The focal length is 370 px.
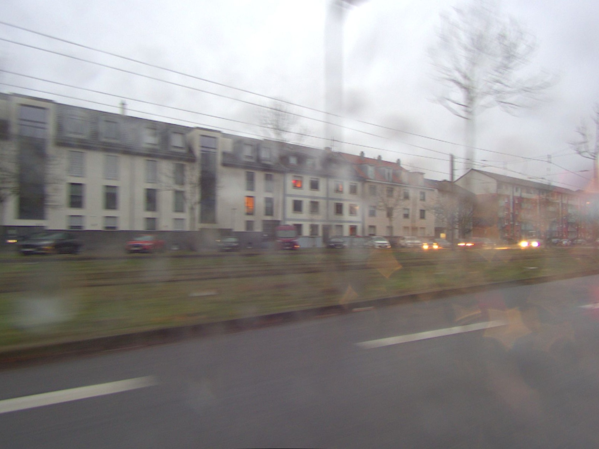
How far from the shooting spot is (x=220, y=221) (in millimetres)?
41435

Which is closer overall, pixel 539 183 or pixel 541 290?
pixel 541 290

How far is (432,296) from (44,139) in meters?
35.0

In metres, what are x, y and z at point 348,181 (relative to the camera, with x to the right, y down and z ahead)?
(7.21, -6.10, 54.79)

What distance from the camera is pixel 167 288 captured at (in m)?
7.37

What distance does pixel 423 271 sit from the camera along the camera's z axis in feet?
39.8

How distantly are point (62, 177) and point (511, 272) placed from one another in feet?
114

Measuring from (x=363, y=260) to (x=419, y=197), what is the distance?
5182 centimetres

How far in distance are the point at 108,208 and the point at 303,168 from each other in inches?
951

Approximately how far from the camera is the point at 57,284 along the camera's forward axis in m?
7.91

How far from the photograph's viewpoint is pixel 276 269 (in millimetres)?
11979

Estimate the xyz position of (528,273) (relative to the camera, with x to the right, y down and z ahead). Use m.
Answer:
(7.49, 1.55, 12.44)

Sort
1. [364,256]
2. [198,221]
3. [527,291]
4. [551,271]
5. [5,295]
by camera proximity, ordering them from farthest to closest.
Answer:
[198,221], [364,256], [551,271], [527,291], [5,295]

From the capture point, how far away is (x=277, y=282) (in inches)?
336

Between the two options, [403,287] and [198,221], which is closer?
[403,287]

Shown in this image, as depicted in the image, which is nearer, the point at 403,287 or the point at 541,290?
the point at 403,287

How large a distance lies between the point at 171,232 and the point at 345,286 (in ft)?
108

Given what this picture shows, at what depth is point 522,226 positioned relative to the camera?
7025 centimetres

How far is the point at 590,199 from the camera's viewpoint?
800 inches

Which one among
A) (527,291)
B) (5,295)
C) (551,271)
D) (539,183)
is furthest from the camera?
(539,183)

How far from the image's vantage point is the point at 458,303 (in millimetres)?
7738

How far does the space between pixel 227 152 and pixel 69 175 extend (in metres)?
16.6

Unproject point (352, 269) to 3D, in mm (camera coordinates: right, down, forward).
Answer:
(1721, 1429, 12155)
